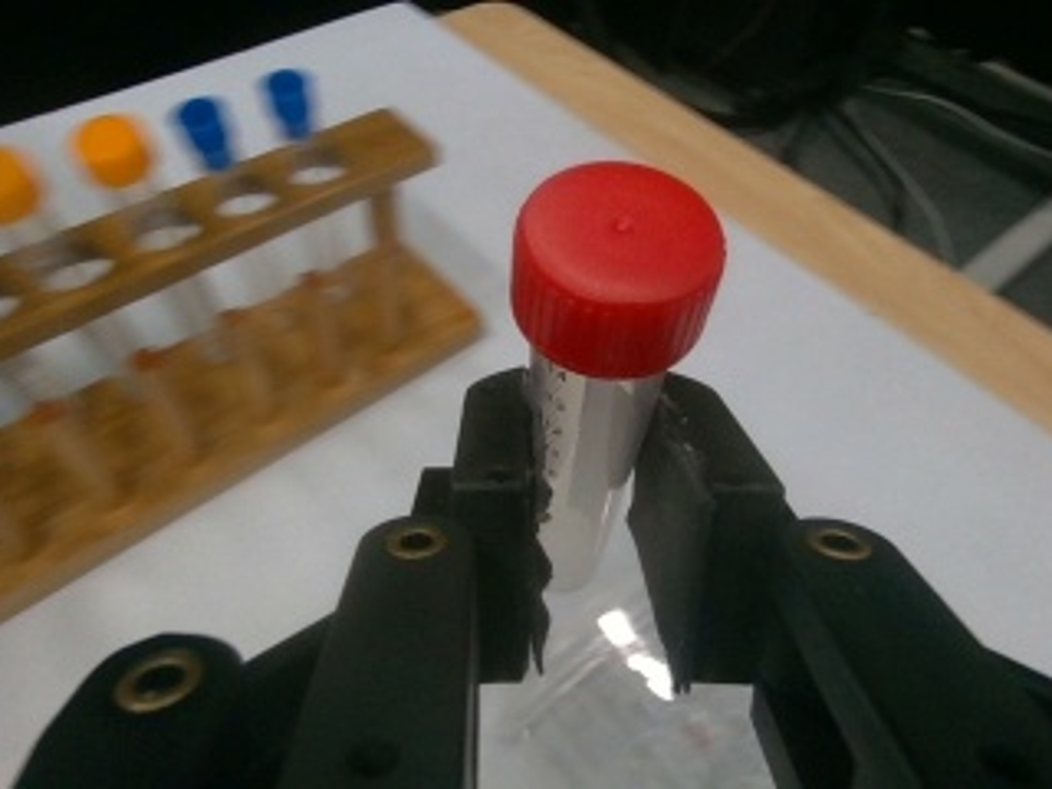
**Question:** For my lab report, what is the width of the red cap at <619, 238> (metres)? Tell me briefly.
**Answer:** To fit around the red cap at <619, 238>, the fingers should spread 0.016 metres.

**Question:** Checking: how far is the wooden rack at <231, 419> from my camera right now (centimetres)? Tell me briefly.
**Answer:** From where the picture was taken, the wooden rack at <231, 419> is about 28.0 centimetres away.

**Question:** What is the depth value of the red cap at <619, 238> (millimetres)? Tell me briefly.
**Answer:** The estimated depth of the red cap at <619, 238> from the camera is 56 millimetres.

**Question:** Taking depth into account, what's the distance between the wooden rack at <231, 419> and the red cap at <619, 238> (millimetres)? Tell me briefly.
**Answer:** Between the wooden rack at <231, 419> and the red cap at <619, 238>, the distance is 255 millimetres.

